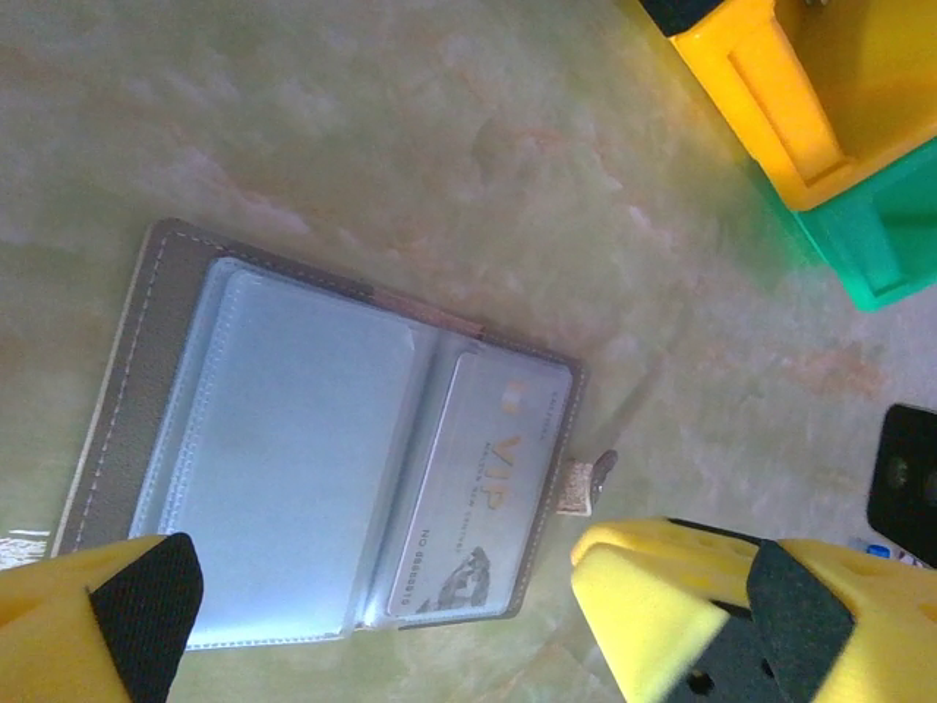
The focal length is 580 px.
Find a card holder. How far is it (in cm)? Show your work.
Pixel: (353, 453)
Endpoints: (266, 643), (374, 288)
Apparent span = √((374 − 266)² + (643 − 288)²) = 371 px
True span ≈ 10.1 cm
Distance = focal length × true span ÷ apparent span = 580 × 10.1 ÷ 371 = 15.8 cm
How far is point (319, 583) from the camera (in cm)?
16.1
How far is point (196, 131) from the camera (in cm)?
13.3
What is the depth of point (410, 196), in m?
0.171
